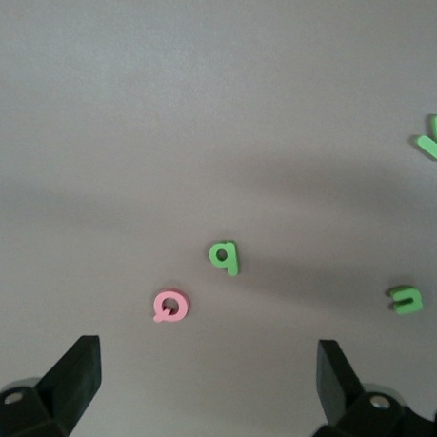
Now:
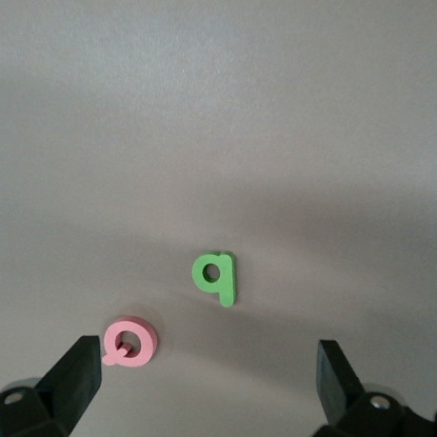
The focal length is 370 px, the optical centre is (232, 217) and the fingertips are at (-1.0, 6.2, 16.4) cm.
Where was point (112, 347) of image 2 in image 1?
[160, 309]
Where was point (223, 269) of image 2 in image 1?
[229, 252]
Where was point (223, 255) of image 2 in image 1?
[228, 243]
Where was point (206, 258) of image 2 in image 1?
[217, 246]
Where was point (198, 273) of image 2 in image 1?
[213, 256]
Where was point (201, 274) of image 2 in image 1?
[215, 256]
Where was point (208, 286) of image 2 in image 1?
[219, 263]
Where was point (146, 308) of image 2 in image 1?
[179, 282]
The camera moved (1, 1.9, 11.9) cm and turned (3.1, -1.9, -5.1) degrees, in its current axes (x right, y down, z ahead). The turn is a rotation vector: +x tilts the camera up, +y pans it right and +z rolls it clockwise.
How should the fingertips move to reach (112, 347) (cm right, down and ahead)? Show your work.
Same point in image 1: (160, 309)
Lens distortion: small
With the camera's turn undone = (160, 309) rotated by (-3.1, 1.9, 5.1) degrees = (163, 324)
Parallax in x = 163 - 112 = 51 px
Pixels from centre = 163 - 232 = -69 px
Depth = (focal length * move right - pixels from centre * move ahead) / parallax = (370 * 1 - (-69) * 11.9) / 51 = (370 - (-821.1)) / 51 = 1191.1 / 51 = 23.4 cm
Right of the camera = (x - centre x) * depth / focal length = (112 - 232) * 23.4 / 370 = -7.6 cm
Down from the camera = (y - centre y) * depth / focal length = (347 - 217) * 23.4 / 370 = 8.2 cm
From the fingertips = (right, down, depth) - fingertips = (-7.6, 8.2, 23.4) - (-1.0, 6.2, 16.4) = (-6.6, 2.0, 7.0) cm
Would the fingertips close on that exact spot? no
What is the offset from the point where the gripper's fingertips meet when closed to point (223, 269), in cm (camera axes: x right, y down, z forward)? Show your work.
Same point in image 1: (229, 252)
Lens distortion: small
With the camera's turn undone = (229, 252) rotated by (-3.1, 1.9, 5.1) degrees = (237, 272)
Parallax in x = 237 - 223 = 14 px
Pixels from centre = 237 - 232 = 5 px
Depth = (focal length * move right - pixels from centre * move ahead) / parallax = (370 * 1 - 5 * 11.9) / 14 = (370 - 59.5) / 14 = 310.5 / 14 = 22.2 cm
Right of the camera = (x - centre x) * depth / focal length = (223 - 232) * 22.2 / 370 = -0.5 cm
Down from the camera = (y - centre y) * depth / focal length = (269 - 217) * 22.2 / 370 = 3.1 cm
From the fingertips = (right, down, depth) - fingertips = (-0.5, 3.1, 22.2) - (-1.0, 6.2, 16.4) = (0.5, -3.1, 5.8) cm
Would the fingertips close on that exact spot? no
